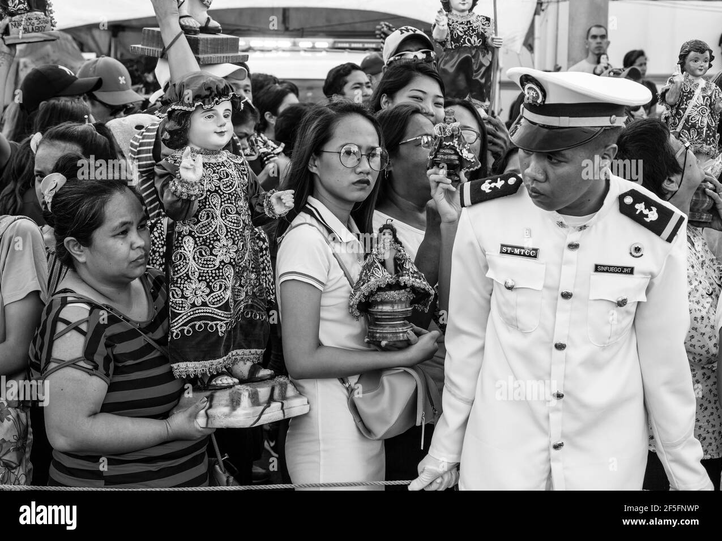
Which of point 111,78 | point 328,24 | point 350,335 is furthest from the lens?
point 328,24

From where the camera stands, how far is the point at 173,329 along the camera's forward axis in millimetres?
2373

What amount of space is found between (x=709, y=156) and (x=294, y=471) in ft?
10.6

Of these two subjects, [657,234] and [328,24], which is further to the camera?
[328,24]

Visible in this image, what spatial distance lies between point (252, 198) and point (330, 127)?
366mm

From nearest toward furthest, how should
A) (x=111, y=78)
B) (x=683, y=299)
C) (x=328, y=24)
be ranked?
1. (x=683, y=299)
2. (x=111, y=78)
3. (x=328, y=24)

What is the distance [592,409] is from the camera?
2.09 m

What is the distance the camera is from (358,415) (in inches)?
96.0

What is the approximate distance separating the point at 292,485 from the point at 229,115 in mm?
1247

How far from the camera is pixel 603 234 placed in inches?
84.3

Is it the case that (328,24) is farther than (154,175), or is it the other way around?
(328,24)

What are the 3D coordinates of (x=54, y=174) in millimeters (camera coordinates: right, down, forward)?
(-1009, -316, 2480)

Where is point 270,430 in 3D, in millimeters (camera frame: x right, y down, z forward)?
(-481, 849, 4007)

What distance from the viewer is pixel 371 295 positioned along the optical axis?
96.1 inches

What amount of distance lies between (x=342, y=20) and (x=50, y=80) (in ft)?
16.9

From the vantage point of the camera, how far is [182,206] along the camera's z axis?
2338mm

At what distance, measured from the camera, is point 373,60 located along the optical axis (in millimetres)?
5922

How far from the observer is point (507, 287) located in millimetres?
2126

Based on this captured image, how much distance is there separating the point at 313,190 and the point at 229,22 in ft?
20.9

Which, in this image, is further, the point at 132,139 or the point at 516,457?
the point at 132,139

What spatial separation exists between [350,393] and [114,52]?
683cm

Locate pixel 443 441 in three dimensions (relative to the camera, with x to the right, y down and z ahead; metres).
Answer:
(0.25, 0.51, 2.24)

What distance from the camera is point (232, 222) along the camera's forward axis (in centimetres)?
249
